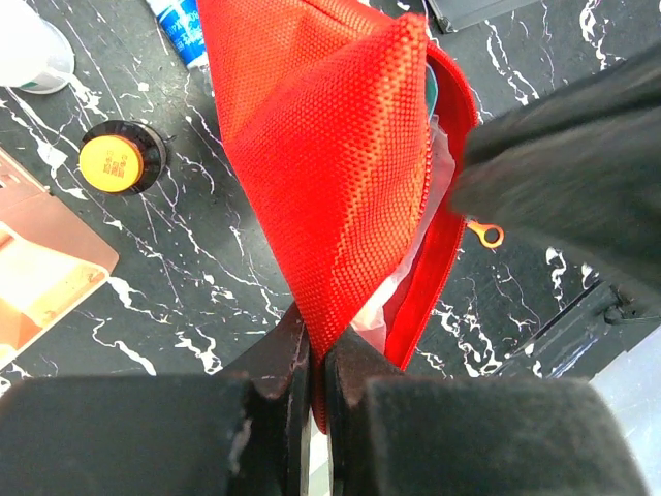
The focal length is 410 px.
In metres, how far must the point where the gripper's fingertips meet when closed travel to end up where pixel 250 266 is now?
0.21

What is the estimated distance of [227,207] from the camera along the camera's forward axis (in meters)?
0.33

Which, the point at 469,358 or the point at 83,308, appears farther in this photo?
the point at 469,358

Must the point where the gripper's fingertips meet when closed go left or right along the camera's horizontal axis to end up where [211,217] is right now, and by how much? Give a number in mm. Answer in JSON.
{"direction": "left", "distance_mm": 88}

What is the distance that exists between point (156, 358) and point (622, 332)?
55.6cm

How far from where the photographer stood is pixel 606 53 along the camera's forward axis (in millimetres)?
389

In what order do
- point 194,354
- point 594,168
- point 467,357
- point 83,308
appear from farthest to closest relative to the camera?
point 467,357, point 194,354, point 83,308, point 594,168

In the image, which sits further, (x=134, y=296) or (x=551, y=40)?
(x=551, y=40)

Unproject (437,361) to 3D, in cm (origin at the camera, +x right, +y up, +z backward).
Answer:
(12.4, -12.0, -44.0)

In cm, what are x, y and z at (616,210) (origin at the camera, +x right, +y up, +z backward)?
(5.3, 0.7, -7.3)

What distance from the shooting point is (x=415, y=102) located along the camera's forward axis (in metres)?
0.07

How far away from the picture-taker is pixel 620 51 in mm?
393

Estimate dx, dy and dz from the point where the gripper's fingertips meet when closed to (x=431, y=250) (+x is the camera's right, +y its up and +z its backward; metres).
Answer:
(0.048, 0.019, -0.022)

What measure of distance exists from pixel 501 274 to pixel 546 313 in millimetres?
93

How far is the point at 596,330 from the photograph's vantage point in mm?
501

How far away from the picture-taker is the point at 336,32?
0.09m

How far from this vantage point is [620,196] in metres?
0.07

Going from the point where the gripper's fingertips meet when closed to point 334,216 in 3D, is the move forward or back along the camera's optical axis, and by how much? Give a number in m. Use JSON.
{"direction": "back", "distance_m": 0.069}

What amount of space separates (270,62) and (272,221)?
0.127ft

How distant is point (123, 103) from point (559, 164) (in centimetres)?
29.5

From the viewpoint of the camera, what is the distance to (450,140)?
0.473 feet

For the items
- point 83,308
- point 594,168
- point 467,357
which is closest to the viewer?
point 594,168

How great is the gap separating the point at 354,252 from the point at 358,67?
0.116 feet

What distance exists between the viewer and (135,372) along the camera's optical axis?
1.133ft

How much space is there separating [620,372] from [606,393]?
0.110 feet

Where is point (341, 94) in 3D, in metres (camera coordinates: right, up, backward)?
(0.003, 0.028, -0.072)

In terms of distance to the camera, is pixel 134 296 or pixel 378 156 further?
pixel 134 296
